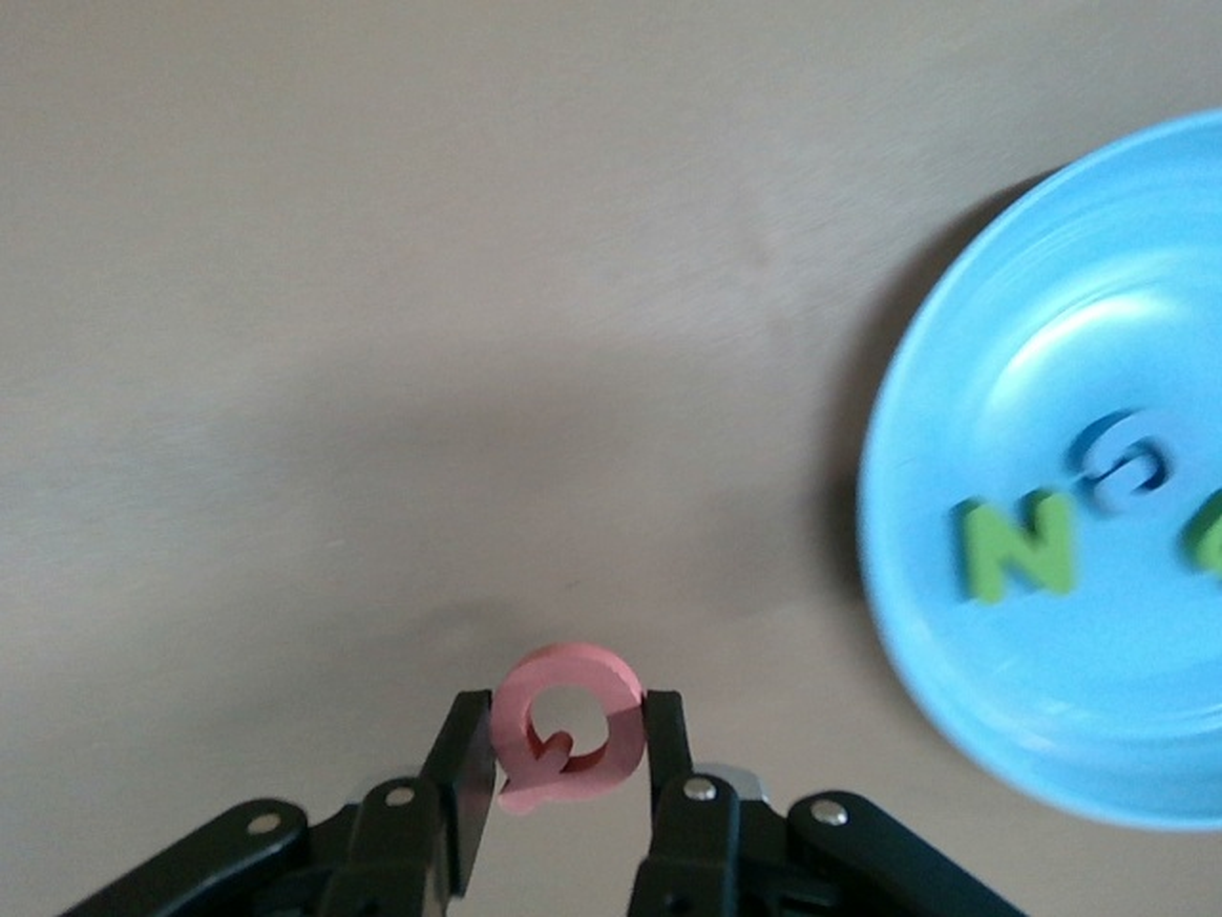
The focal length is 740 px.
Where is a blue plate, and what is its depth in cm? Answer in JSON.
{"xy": [1041, 467], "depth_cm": 21.6}
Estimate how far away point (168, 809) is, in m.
0.240
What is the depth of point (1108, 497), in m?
0.213
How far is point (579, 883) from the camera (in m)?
0.242
